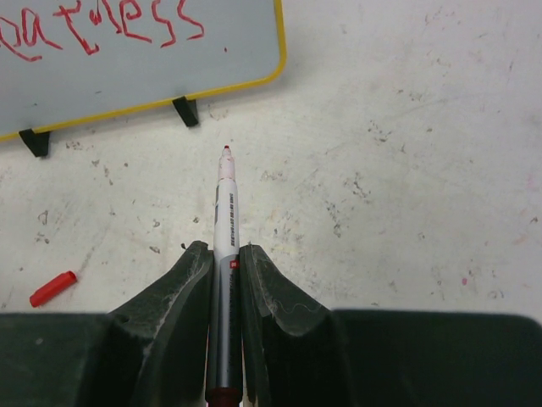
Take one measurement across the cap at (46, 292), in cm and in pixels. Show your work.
Physical span ≈ 4.5 cm
Opposite edges: (30, 304), (73, 274)
Span in pixels = √((73 − 30)² + (304 − 274)²) = 52 px
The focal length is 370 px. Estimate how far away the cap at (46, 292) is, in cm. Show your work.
Depth = focal length × physical span ÷ span in pixels = 370 × 4.5 ÷ 52 = 32.0 cm
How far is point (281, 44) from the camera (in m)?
0.32
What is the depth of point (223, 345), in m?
0.10
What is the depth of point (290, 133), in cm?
34.2
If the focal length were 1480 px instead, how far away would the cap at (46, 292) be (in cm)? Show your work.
Depth = focal length × physical span ÷ span in pixels = 1480 × 4.5 ÷ 52 = 128.1 cm
